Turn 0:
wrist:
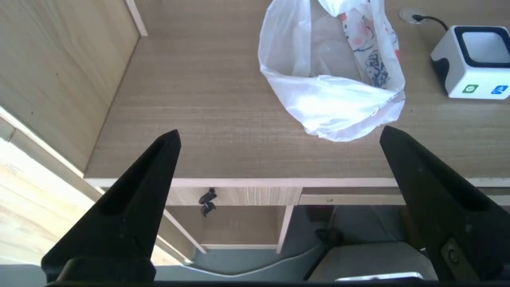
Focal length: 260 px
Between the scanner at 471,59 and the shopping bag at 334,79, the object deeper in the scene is the scanner.
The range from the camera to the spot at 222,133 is 399mm.
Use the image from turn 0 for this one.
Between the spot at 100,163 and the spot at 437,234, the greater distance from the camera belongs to the spot at 100,163.
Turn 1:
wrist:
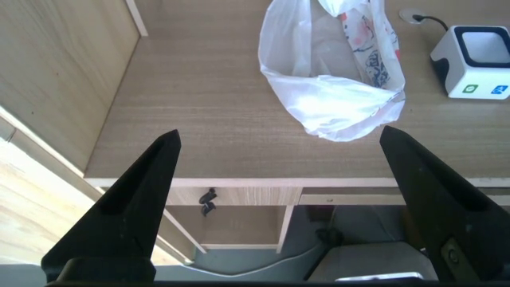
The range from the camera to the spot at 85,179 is 362mm.
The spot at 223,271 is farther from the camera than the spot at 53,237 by 368mm.
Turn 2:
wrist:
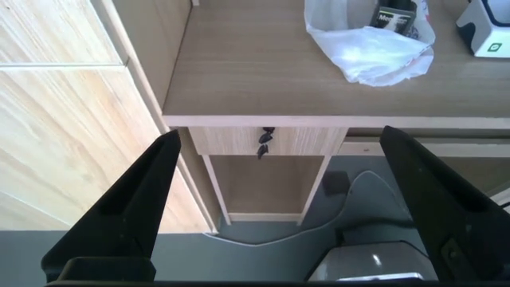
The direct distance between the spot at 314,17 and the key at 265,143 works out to 260mm.
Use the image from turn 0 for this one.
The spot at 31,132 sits 275mm from the camera.
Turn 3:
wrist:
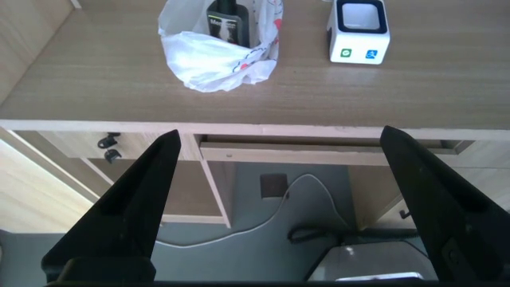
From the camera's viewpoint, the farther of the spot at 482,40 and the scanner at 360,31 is the spot at 482,40.
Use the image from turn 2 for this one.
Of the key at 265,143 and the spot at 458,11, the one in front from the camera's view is the key at 265,143.
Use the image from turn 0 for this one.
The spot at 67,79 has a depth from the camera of 330mm.
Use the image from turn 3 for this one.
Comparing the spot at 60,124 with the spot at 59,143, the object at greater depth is the spot at 59,143.
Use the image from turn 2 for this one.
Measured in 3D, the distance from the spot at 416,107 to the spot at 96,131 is 522mm.
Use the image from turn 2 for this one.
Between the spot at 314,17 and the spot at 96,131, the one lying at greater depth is the spot at 314,17.
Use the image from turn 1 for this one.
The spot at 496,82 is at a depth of 410mm.
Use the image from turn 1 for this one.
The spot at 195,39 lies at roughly 527mm from the camera.
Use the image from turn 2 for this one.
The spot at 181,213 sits 759mm from the camera.
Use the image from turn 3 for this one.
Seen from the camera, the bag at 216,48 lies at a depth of 395mm.
